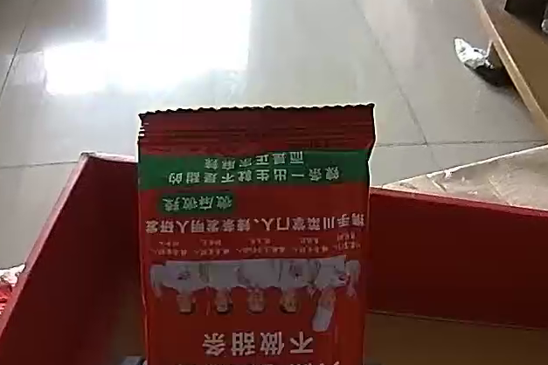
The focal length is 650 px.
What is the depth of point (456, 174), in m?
0.36
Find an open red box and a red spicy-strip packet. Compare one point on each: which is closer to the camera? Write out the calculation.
Open red box: at (501, 246), depth ≈ 25.8 cm
Red spicy-strip packet: at (256, 316), depth ≈ 14.0 cm
Comparison: 14.0 < 25.8
Answer: red spicy-strip packet
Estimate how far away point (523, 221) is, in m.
0.25
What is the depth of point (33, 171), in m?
0.76
